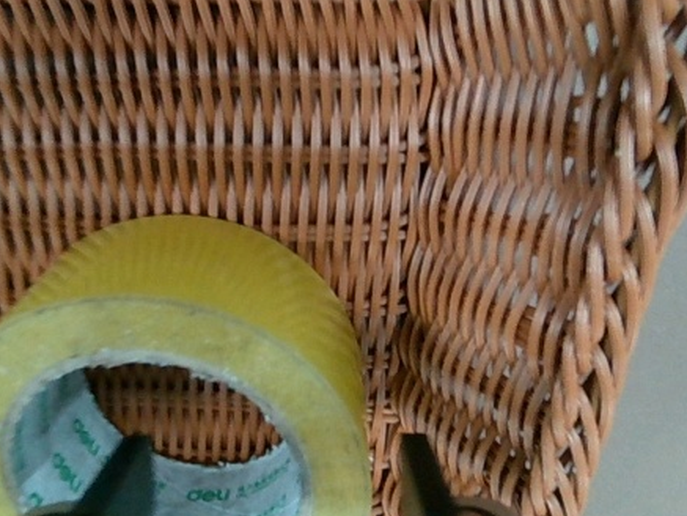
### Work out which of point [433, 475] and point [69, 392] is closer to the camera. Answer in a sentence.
Comparing point [433, 475] with point [69, 392], the nearer to the camera is point [433, 475].

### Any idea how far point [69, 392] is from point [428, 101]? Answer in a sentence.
The distance from point [69, 392] to point [428, 101] is 5.4 in.

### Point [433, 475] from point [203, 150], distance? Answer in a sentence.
Point [203, 150] lies at a distance from point [433, 475] of about 3.9 in.

